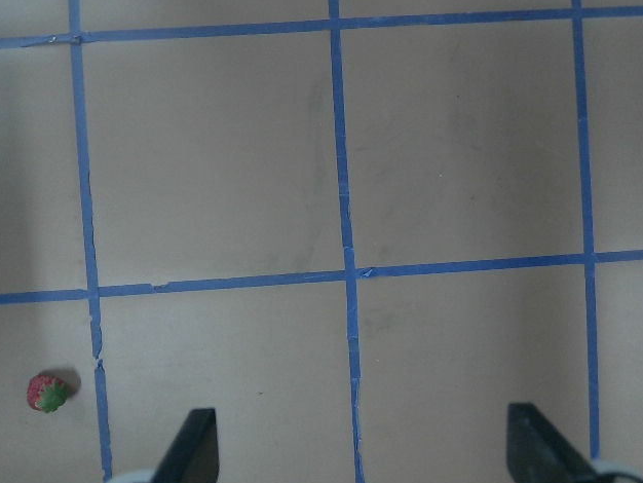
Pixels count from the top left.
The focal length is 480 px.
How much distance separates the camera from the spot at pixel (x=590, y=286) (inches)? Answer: ~18.3 in
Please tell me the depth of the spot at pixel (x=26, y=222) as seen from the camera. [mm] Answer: ~442 mm
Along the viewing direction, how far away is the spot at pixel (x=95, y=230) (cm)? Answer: ~44.5 cm
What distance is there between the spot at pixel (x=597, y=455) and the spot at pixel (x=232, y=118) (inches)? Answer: ~19.1 in
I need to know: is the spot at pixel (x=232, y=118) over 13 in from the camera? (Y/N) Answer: Y
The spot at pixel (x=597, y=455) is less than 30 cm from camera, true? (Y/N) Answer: N
